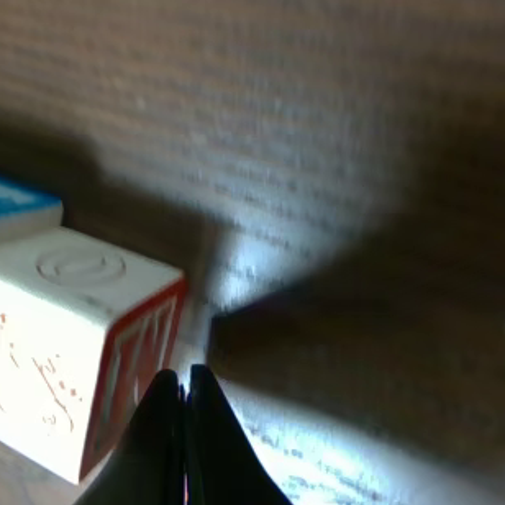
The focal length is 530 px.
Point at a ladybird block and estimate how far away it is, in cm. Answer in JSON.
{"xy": [71, 300], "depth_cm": 8.5}
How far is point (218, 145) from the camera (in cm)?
9.9
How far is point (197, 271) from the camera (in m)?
0.10
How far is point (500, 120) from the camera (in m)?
0.08
